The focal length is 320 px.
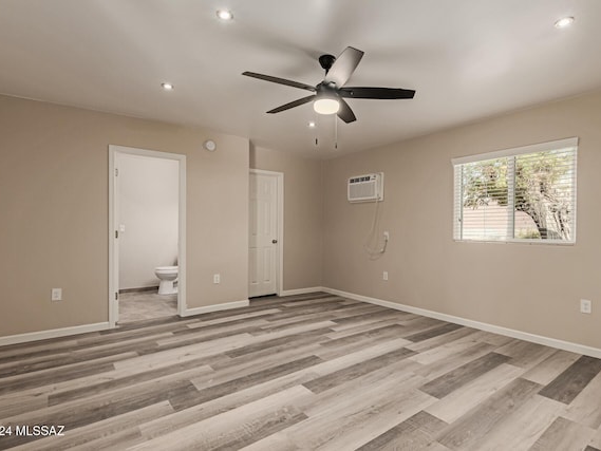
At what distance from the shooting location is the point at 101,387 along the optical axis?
2.46 metres

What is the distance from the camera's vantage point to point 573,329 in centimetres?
308

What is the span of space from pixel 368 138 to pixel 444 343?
290cm

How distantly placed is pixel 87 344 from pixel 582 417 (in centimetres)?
416

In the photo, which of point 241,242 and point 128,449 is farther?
point 241,242

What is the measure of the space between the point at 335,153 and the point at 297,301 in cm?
261

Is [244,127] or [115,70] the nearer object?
[115,70]

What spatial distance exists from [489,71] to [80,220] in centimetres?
434

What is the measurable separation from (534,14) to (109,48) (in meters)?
2.89

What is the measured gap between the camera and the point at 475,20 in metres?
2.02

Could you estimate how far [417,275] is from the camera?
4514mm

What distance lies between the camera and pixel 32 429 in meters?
1.96

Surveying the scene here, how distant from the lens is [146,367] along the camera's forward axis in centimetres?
280

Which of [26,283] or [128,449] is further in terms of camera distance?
[26,283]

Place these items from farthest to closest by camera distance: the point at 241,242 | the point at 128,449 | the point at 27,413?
the point at 241,242 → the point at 27,413 → the point at 128,449

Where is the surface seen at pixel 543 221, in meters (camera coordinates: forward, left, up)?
(3.32, -2.55, 0.04)

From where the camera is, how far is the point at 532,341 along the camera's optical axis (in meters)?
3.33

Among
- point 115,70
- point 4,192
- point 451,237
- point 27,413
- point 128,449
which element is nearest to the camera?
point 128,449

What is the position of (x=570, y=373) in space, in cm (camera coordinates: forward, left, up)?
(261, -224, -122)

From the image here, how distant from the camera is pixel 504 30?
210cm

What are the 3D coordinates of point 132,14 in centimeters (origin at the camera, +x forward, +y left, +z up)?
(206, 105, 132)

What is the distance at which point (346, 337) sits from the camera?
3.50 m

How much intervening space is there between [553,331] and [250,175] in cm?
454
